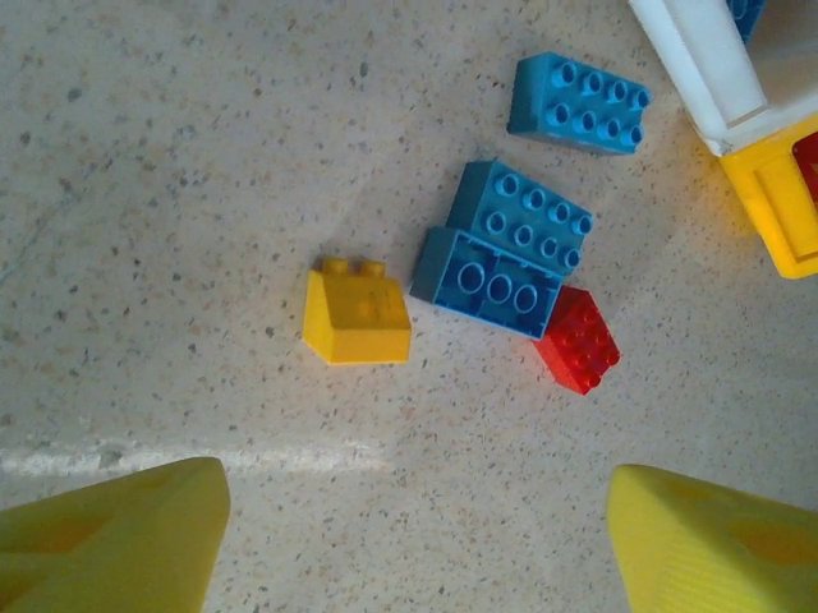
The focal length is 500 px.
Query: Suppose you stand behind the camera facing the same way. Which shoulder, left or right, is the small blue plastic brick located at (571, 102) farther from?
Result: Left.
Query: Turn the picture a quarter turn counterclockwise: would the yellow-orange lego located at (355, 318) be below or above the small blue plastic brick located at (571, 102)?
Result: Below.
